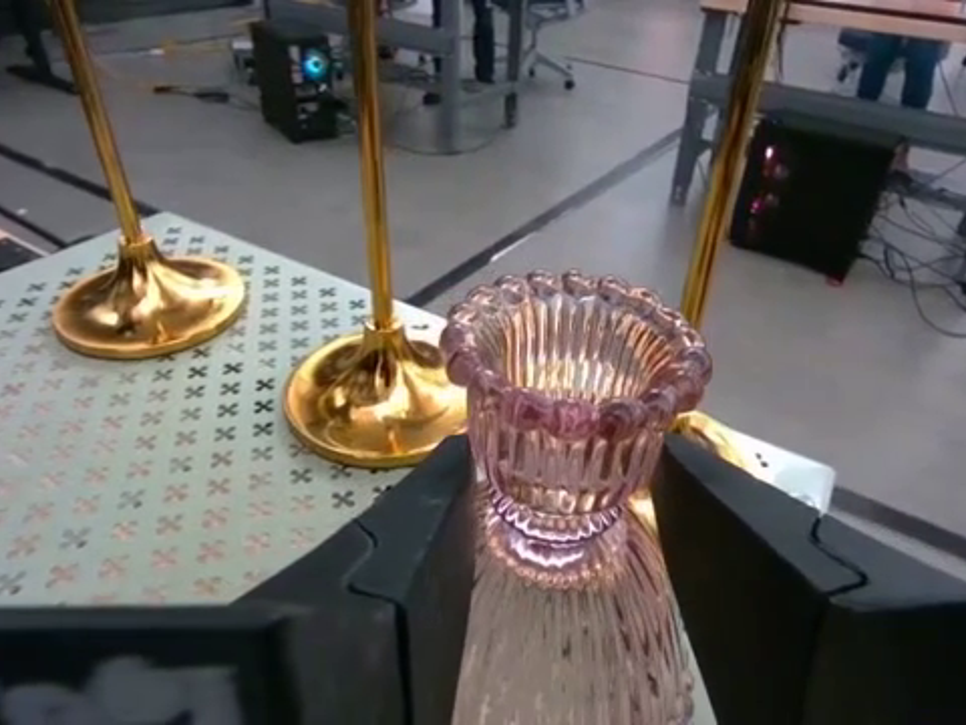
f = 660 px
**Left of the end effector or right of it, where's the gold candle stick holder at <159, 303>?**
left

**How far away does the gold candle stick holder at <159, 303> sit from the point where this was shot?**
23.4 centimeters

